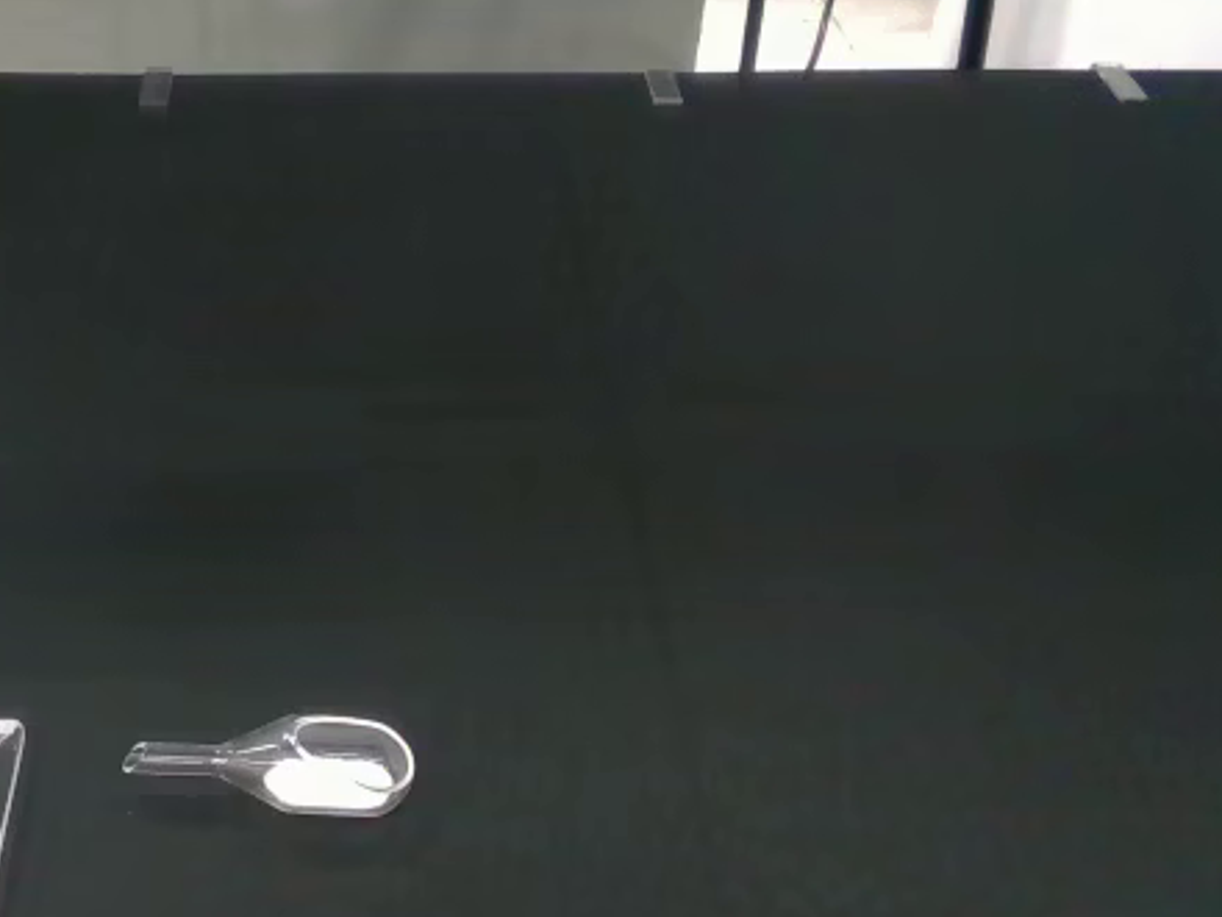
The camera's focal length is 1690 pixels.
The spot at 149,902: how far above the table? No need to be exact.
0.00 m
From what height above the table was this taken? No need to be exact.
0.50 m
